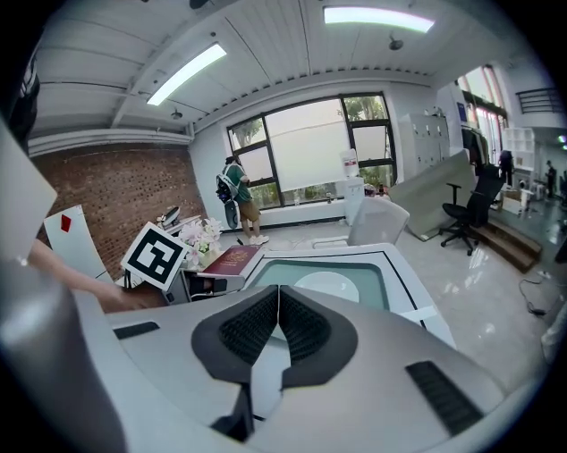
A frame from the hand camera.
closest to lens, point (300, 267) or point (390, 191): Point (300, 267).
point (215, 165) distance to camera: 2.91 meters.
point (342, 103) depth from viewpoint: 2.02 meters.
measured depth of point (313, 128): 2.41 meters.
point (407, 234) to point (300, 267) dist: 2.31 meters.
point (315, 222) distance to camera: 2.84 meters.
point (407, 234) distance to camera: 1.71 meters.
